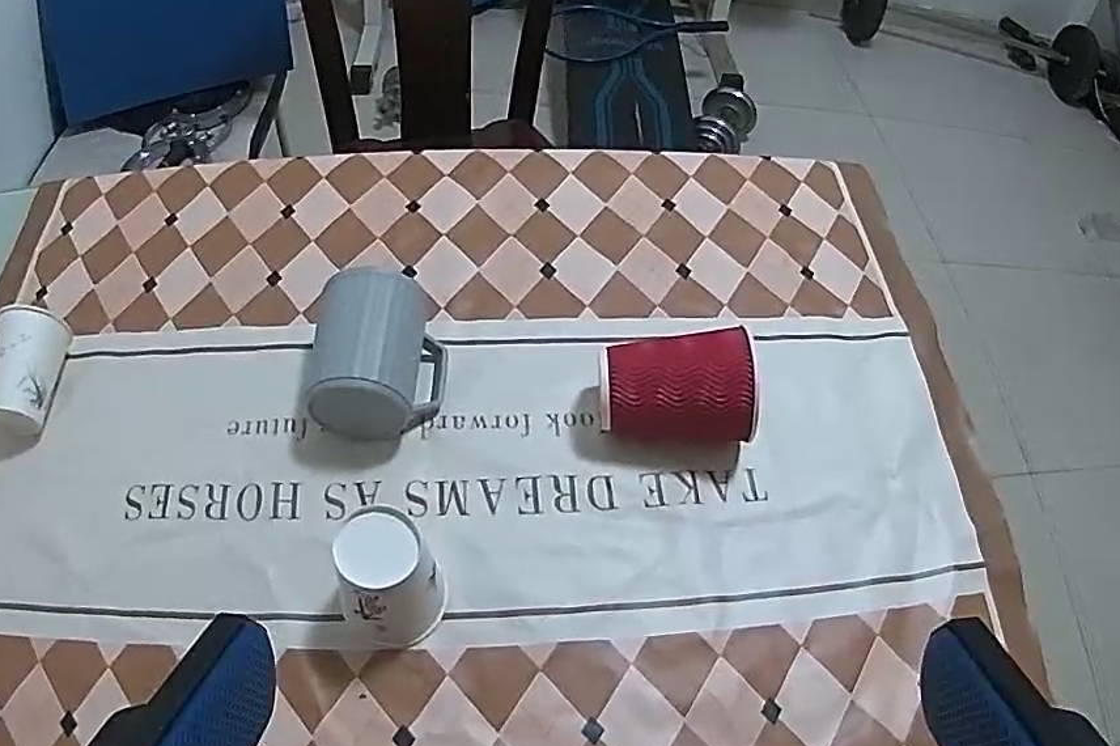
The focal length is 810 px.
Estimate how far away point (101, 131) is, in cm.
109.8
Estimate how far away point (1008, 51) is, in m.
2.39
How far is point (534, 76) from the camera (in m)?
1.17
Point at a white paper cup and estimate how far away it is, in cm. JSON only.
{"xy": [394, 590], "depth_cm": 40.5}
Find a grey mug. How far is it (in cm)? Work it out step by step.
Pixel: (373, 342)
Endpoints: (367, 440), (388, 271)
Size in the image = √((388 - 367)² + (440 - 271)²) = 170 px
True size ≈ 11.2 cm
Distance from the camera = focal length × true size / size in the image = 810 × 11.2 / 170 = 53.4 cm
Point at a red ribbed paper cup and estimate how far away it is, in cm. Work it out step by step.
Pixel: (684, 384)
Endpoints: (601, 384), (756, 384)
Size in the image = 756 - 601 = 155 px
True size ≈ 10.0 cm
Distance from the camera = focal length × true size / size in the image = 810 × 10.0 / 155 = 52.3 cm
